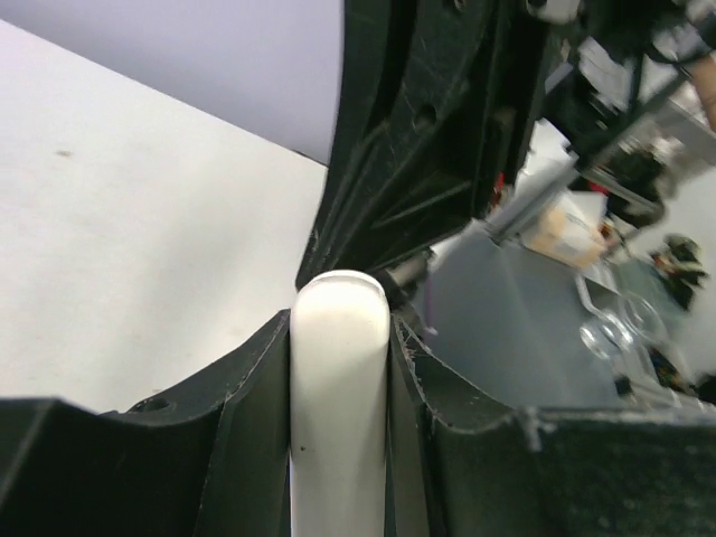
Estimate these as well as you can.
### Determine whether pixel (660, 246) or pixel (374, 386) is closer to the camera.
Pixel (374, 386).

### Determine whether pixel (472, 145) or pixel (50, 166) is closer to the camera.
Pixel (472, 145).

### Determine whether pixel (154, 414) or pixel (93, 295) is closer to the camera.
Pixel (154, 414).

